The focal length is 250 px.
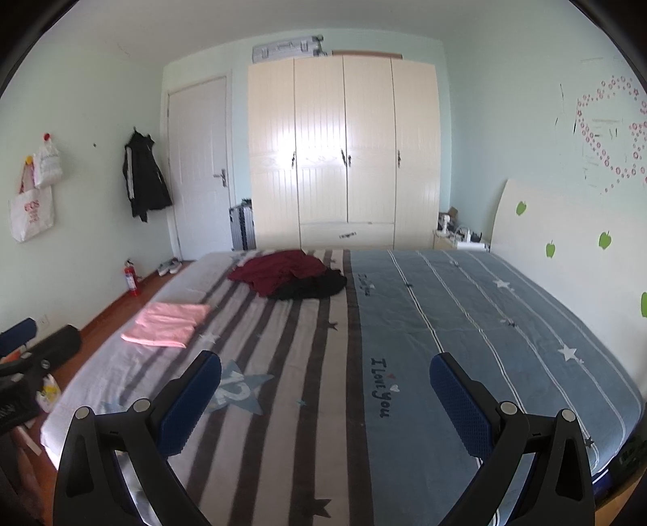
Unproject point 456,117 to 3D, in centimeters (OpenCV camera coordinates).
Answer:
(131.7, -163.4, 181.3)

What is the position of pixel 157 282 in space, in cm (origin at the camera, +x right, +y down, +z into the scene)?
(-169.7, 0.9, 212.9)

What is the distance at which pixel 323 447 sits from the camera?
0.409 metres

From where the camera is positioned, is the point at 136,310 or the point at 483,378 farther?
the point at 136,310

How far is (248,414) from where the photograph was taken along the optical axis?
1.562 ft

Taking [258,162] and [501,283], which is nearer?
[501,283]

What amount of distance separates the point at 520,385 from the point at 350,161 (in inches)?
69.98

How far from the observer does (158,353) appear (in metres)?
0.639

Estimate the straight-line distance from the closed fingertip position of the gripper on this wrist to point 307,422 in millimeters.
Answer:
426

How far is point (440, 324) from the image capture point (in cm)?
75.4

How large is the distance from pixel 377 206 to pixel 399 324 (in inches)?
52.87

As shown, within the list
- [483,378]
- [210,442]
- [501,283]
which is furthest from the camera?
[501,283]

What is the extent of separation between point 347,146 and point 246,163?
1089 mm

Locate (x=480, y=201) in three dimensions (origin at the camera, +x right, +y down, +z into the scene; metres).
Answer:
(1.321, -0.675, 1.724)

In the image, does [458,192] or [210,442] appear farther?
[458,192]

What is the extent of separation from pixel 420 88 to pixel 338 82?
0.660 metres

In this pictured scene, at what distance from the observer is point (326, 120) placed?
1.610 metres

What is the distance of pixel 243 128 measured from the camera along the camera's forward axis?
2.056m

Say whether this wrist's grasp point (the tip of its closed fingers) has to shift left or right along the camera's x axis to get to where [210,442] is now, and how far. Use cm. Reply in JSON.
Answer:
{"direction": "left", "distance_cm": 23.6}

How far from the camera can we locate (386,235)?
1.972 m

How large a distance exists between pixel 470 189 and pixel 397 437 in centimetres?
217.5

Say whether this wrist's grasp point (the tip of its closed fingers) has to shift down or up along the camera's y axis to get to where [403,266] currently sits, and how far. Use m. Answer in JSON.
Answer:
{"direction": "up", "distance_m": 0.112}

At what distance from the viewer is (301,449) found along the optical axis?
0.404 meters

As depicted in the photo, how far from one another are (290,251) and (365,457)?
2.815 feet

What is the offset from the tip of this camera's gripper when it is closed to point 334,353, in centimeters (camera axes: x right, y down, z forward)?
(2.8, 16.0, 53.5)

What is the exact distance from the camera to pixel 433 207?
1861 mm

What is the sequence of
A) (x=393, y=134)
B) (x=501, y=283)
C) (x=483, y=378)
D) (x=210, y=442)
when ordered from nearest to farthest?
(x=210, y=442) < (x=483, y=378) < (x=501, y=283) < (x=393, y=134)
